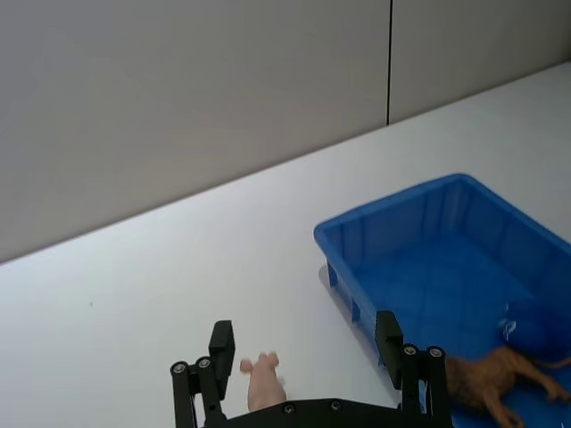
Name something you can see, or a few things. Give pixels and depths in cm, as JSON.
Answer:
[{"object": "box", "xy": [446, 259], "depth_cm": 36.4}, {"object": "pink doll", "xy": [263, 385], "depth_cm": 24.3}]

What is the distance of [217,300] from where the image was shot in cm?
36.7

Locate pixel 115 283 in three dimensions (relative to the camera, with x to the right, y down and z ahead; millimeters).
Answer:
(-195, 86, 397)

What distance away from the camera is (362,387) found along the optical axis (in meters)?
0.285

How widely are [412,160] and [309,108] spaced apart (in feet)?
0.570

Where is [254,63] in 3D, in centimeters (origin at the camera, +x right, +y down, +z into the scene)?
(-4.3, -19.5, 47.0)

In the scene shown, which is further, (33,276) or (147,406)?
(33,276)

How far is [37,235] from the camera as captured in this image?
1.529ft

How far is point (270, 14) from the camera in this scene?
44.5cm

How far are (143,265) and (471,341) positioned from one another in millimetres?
350

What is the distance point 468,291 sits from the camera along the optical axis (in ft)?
1.085

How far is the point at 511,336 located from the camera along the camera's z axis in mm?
261

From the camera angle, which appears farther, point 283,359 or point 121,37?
point 121,37

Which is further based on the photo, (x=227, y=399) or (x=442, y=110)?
(x=442, y=110)

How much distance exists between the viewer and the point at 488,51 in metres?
0.613

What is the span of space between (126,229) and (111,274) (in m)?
0.074

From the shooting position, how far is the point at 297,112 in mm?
535

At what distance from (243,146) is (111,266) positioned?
24.4 centimetres
